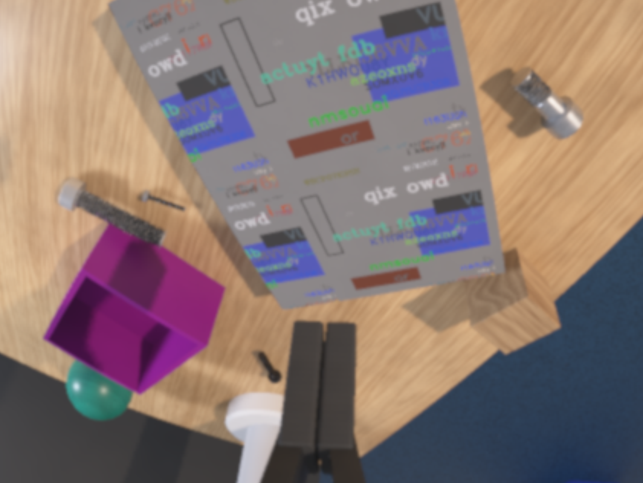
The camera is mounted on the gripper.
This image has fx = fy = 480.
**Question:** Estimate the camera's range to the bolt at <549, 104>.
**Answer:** 180 mm

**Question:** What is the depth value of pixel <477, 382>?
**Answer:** 1632 mm

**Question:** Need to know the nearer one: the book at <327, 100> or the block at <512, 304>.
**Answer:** The book

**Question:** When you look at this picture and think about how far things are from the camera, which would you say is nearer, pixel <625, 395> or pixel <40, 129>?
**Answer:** Pixel <40, 129>

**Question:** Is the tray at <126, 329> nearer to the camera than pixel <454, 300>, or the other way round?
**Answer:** Pixel <454, 300>

